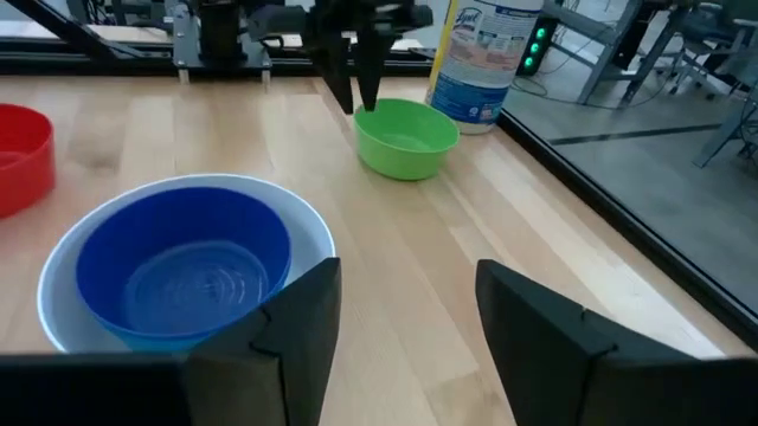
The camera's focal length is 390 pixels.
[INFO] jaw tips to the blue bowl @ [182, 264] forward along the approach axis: 0.150 m
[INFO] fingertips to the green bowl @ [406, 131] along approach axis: 0.397 m
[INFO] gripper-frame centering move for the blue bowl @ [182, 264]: 0.152 m left, 0.077 m down
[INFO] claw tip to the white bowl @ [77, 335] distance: 0.203 m
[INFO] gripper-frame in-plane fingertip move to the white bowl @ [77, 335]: 0.172 m left, 0.078 m down
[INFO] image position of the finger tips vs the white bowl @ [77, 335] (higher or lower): higher
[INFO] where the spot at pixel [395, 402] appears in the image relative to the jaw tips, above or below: below
